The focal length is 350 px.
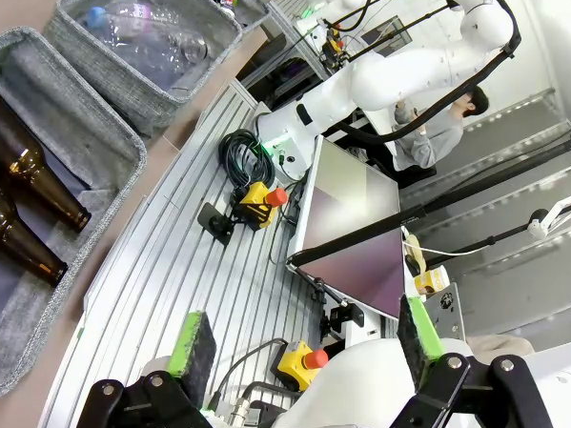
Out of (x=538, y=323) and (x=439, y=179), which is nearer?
(x=538, y=323)

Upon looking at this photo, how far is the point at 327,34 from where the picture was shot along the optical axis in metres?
1.792

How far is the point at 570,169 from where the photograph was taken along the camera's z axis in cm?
214.2

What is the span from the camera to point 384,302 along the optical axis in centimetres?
86.1

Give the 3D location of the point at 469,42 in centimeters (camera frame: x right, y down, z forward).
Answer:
(42.0, -39.9, 64.9)

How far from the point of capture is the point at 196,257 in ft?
2.040

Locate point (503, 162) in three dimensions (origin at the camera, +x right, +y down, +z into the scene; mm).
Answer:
(1983, -481, 2691)

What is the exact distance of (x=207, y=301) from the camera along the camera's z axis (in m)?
0.601

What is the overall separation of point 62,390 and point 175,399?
40.6 centimetres

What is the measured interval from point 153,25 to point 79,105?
0.300 m

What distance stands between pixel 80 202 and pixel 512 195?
9.745 feet

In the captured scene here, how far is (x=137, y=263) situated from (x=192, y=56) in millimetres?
365

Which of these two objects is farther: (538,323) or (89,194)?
(538,323)

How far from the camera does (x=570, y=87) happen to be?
223.2 cm

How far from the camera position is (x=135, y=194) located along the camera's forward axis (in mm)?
388

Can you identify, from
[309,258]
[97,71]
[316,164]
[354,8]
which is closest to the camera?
[97,71]

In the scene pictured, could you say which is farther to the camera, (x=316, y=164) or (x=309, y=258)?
(x=316, y=164)

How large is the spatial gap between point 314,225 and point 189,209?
351 millimetres

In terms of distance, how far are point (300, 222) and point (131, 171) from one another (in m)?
0.564

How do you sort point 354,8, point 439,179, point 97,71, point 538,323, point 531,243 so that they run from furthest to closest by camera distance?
point 439,179 → point 531,243 → point 538,323 → point 354,8 → point 97,71

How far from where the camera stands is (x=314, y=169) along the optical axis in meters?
1.007

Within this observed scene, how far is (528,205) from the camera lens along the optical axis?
229.2cm

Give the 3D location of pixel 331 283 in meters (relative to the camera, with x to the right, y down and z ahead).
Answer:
(0.105, 0.159, 0.776)
